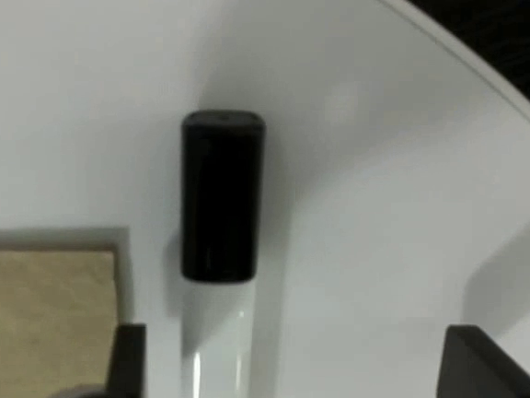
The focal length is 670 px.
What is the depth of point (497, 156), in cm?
15.0
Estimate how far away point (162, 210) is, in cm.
16.0
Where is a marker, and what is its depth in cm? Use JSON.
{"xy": [222, 131], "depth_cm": 13.7}
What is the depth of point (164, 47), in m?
0.14
